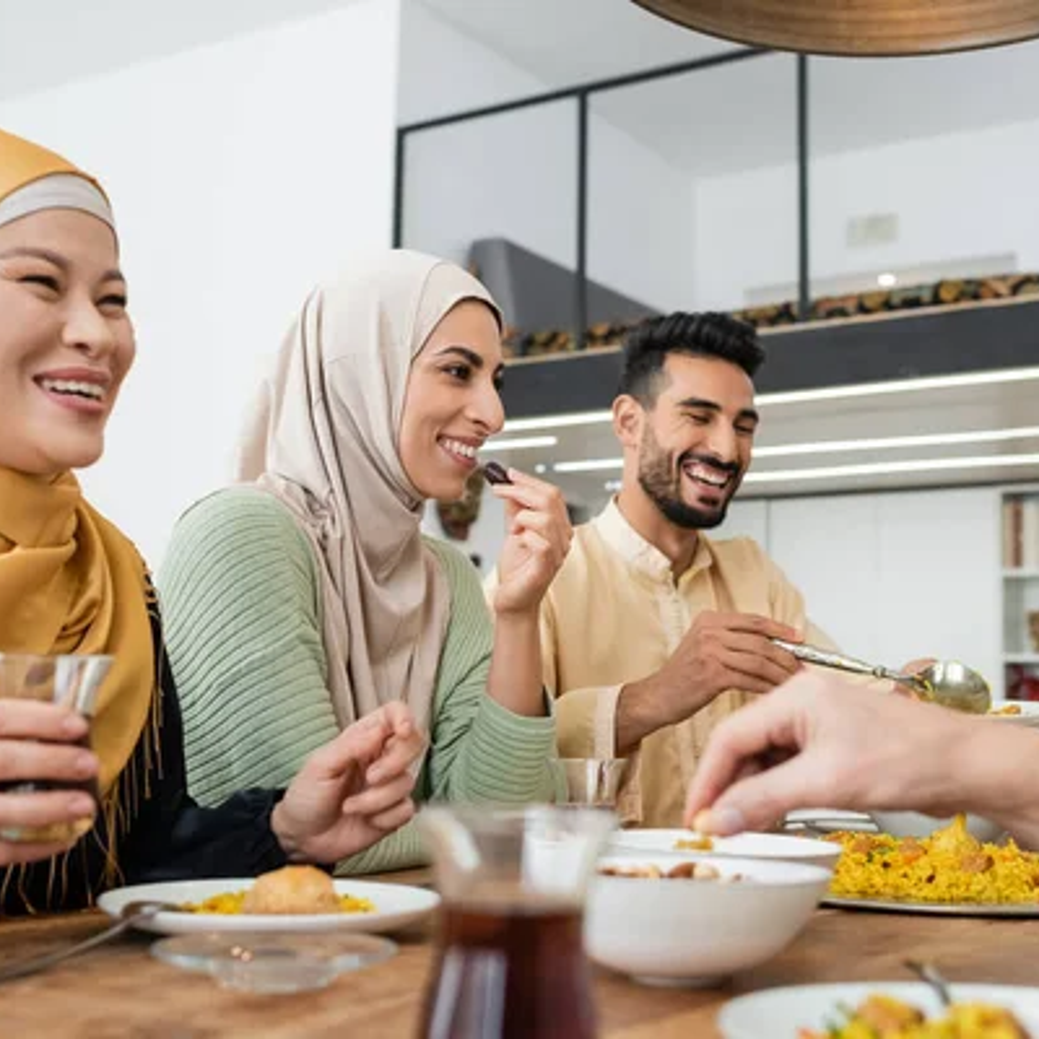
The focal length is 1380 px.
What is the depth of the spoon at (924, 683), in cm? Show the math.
Edge pixels: (775, 639), (991, 697)
True size across the view ≈ 36.7 cm
Size in the image = √((991 - 775)² + (697 - 639)²) = 224 px
Depth = focal length × true size / size in the image = 1380 × 36.7 / 224 = 226.1 cm
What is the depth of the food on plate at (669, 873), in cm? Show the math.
Edge pixels: (597, 870), (741, 874)
True size across the view ≈ 10.2 cm
Size in the image = √((741 - 597)² + (874 - 870)²) = 144 px
Depth = focal length × true size / size in the image = 1380 × 10.2 / 144 = 97.7 cm
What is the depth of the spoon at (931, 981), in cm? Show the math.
Edge pixels: (906, 959), (951, 1004)
True size across the view ≈ 3.6 cm
Size in the image = √((951 - 906)² + (1004 - 959)²) = 64 px
Depth = focal length × true size / size in the image = 1380 × 3.6 / 64 = 77.6 cm
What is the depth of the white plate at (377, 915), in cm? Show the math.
Edge pixels: (97, 907), (436, 904)
True size across the view ≈ 24.4 cm
Size in the image = √((436 - 97)² + (907 - 904)²) = 339 px
Depth = focal length × true size / size in the image = 1380 × 24.4 / 339 = 99.3 cm
